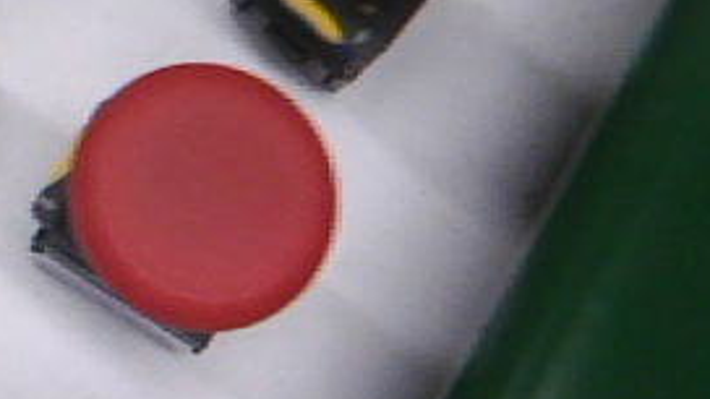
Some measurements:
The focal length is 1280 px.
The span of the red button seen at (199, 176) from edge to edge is 38 mm.
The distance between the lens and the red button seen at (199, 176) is 178 mm.
